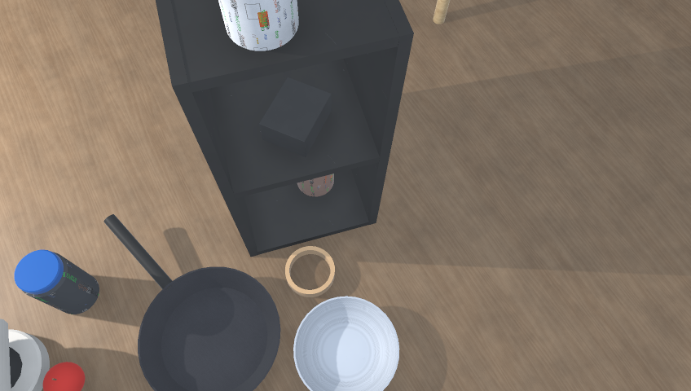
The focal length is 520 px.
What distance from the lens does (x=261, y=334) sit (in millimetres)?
923

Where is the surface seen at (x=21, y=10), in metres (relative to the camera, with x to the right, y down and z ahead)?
(-0.769, -0.440, 1.233)

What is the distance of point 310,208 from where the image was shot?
1.015 m

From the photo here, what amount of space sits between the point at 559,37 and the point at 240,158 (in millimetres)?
869

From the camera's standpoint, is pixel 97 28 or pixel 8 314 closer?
pixel 8 314

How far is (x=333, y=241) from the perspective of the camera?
3.294ft

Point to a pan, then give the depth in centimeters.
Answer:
[204, 327], 92.6 centimeters

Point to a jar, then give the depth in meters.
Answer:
(56, 282), 0.815 meters

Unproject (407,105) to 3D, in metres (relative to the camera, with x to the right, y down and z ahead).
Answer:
(0.137, -0.198, 1.141)

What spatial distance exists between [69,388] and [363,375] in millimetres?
479

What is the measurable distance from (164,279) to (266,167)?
0.320 metres

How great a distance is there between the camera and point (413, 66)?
3.893 feet

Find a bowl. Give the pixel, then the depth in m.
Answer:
(346, 346), 0.917 m

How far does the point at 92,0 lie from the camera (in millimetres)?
1251

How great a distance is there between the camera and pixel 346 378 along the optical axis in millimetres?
895

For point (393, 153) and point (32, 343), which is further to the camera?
point (393, 153)

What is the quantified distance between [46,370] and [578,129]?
1.130 meters

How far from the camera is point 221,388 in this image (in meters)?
0.884

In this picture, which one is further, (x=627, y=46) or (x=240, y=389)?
(x=627, y=46)

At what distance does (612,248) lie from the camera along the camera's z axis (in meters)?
1.010
